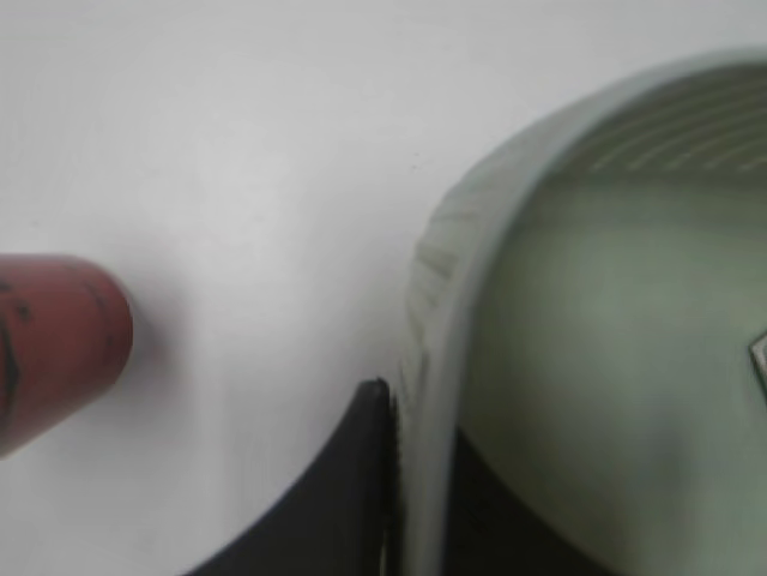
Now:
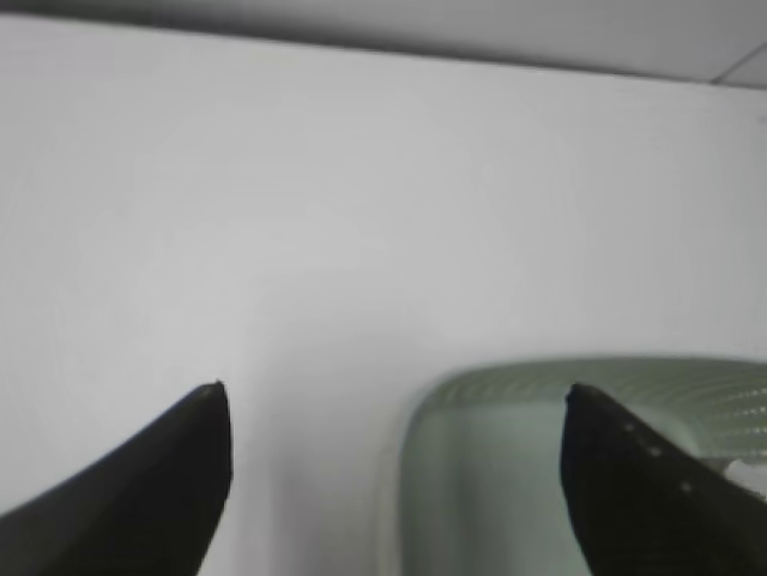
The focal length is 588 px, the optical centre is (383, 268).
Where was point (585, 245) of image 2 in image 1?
out of view
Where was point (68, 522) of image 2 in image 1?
on the gripper
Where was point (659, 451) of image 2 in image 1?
on the gripper
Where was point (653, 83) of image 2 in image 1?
out of view
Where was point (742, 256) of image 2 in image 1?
out of view
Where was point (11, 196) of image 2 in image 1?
out of view
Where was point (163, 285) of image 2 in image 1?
out of view
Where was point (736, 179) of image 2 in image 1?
out of view
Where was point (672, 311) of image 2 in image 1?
out of view
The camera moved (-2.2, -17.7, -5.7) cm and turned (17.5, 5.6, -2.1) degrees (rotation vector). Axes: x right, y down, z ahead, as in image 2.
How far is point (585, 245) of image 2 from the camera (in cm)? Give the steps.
Match in image 1: out of view, so can't triangulate
Depth by eye ~ 36.6 cm
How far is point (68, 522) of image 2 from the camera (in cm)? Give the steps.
Match in image 1: it moves with the camera, so can't triangulate
Depth by eye ~ 7.2 cm
